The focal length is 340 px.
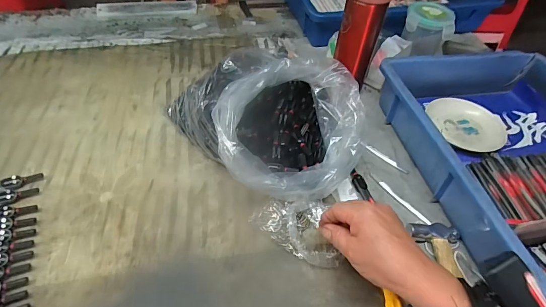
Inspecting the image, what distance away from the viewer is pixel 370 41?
1.670 ft

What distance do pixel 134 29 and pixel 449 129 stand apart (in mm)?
599

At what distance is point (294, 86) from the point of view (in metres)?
0.452

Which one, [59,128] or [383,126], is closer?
[59,128]

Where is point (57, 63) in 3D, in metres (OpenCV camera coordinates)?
(-0.365, -0.153, 0.569)

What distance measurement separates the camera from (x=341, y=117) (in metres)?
0.437

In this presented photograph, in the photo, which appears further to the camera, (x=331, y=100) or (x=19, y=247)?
(x=331, y=100)

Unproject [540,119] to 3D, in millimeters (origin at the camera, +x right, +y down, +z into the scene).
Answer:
(446, -58, 560)

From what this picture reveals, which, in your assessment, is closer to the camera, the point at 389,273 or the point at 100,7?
the point at 389,273

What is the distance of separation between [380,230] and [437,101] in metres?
0.337

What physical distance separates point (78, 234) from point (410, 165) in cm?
43.3

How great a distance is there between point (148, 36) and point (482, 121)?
1.995ft

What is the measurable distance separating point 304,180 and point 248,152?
0.074 meters

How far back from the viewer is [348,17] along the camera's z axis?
48.5cm

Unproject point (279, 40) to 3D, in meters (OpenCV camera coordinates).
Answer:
(0.013, -0.224, 0.665)

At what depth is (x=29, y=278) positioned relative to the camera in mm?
335

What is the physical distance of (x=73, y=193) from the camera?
1.334ft

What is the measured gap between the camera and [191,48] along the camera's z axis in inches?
24.73

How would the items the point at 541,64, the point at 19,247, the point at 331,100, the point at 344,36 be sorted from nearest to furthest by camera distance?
the point at 19,247 → the point at 331,100 → the point at 344,36 → the point at 541,64

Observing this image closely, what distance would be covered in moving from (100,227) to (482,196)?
0.416m

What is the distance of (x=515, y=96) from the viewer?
1.944ft

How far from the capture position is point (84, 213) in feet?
1.276

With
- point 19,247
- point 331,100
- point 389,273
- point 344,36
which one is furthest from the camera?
point 344,36
